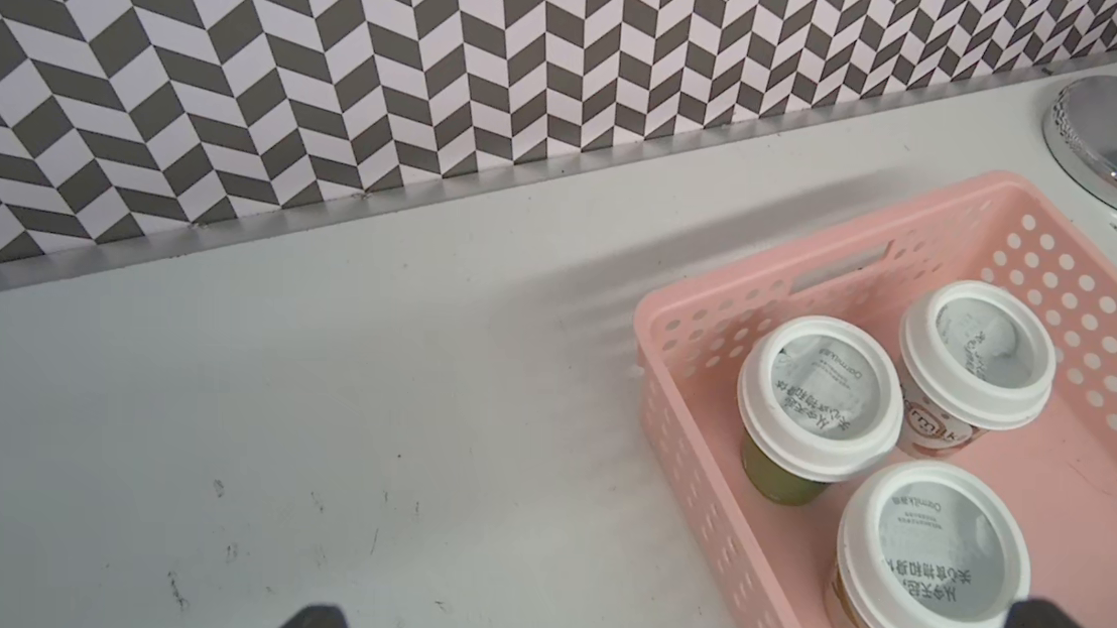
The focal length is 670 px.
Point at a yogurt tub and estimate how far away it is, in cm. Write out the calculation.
Pixel: (823, 411)
Endpoints: (742, 442), (890, 361)
Span in pixels = sqrt((890 - 742)**2 + (442 - 361)**2) = 169 px
True span ~ 7.6 cm
Depth = focal length * true span / span in pixels = 670 * 7.6 / 169 = 30.1 cm
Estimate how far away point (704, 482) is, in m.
0.291
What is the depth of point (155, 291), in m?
0.386
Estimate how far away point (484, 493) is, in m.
0.335
